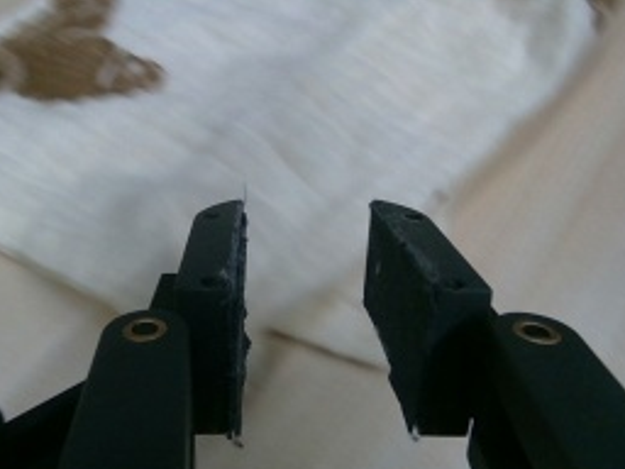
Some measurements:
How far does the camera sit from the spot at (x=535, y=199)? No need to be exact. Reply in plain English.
Looking through the camera, the spot at (x=535, y=199) is about 18 cm away.
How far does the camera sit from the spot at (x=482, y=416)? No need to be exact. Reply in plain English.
Looking through the camera, the spot at (x=482, y=416) is about 7 cm away.
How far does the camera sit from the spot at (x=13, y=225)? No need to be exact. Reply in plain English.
Looking through the camera, the spot at (x=13, y=225) is about 15 cm away.
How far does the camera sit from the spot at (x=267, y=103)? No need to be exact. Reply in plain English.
Looking through the camera, the spot at (x=267, y=103) is about 18 cm away.
